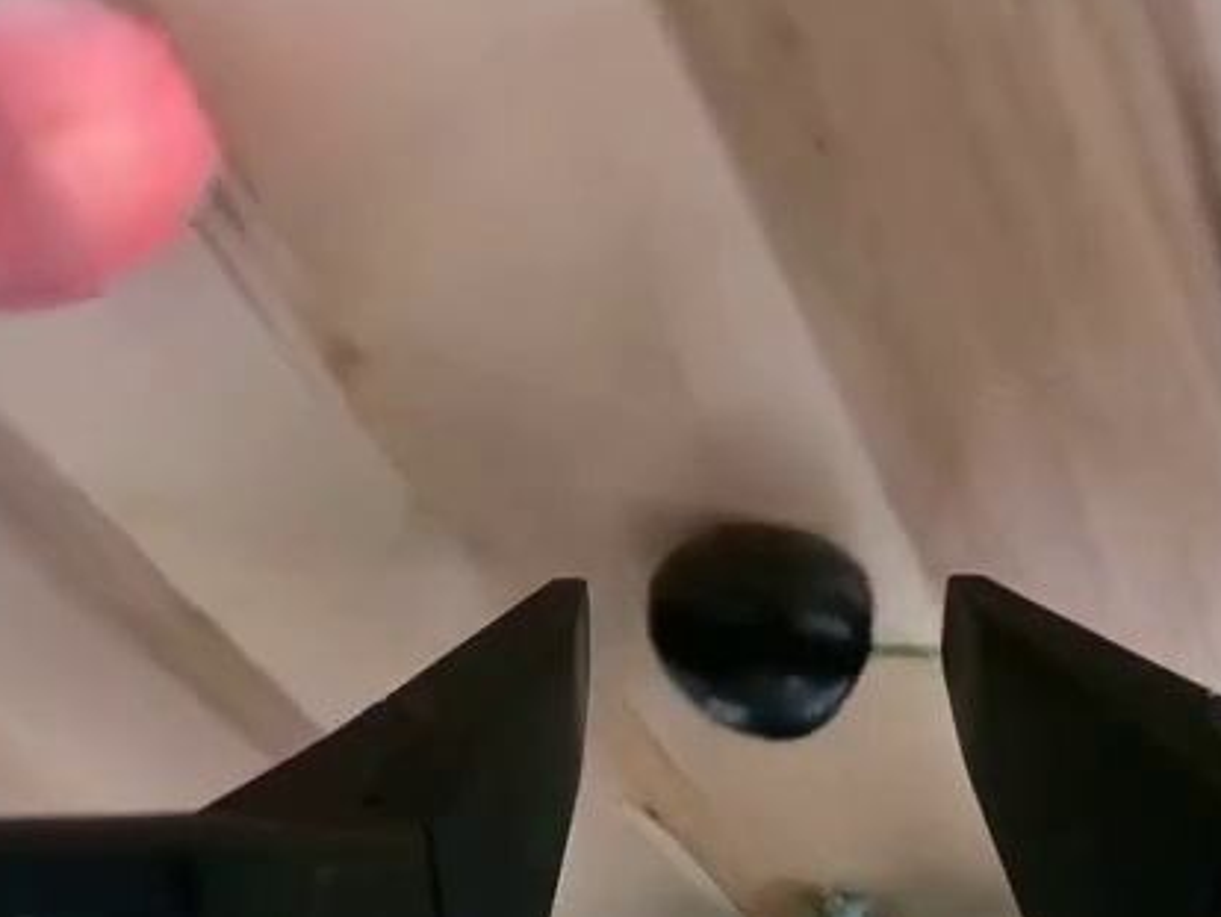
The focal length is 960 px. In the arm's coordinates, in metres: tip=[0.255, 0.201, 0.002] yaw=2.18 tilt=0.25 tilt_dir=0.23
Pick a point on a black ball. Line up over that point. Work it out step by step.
Black ball: pixel (759, 588)
Spot straight below the gripper: (779, 612)
Offset right in the image ~ -0.002 m
Offset up in the image ~ 0.002 m
Image right, in the arm's axes = (cos(yaw), sin(yaw)) = (cos(2.18), sin(2.18)) = (-0.572, 0.820)
Image up, in the arm's axes = (-sin(yaw), cos(yaw)) = (-0.820, -0.572)
Move = offset right * image right + offset up * image up = -0.002 * (-0.572, 0.820) + 0.002 * (-0.820, -0.572) = (0.000, -0.003) m
Target = tip + move = (0.255, 0.201) + (0.000, -0.003) = (0.255, 0.198) m
Length of the move = sqrt(0.000**2 + (-0.003)**2) = 0.003 m
Lined up to begin with (within 0.02 m)? 0.003 < 0.02, so yes
